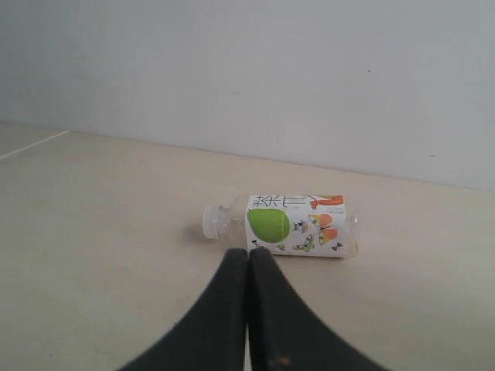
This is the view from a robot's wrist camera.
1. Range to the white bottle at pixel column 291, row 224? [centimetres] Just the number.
42.3
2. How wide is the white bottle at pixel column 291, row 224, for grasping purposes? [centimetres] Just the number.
6.8
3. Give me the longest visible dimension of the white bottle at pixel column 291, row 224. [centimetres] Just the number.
18.0
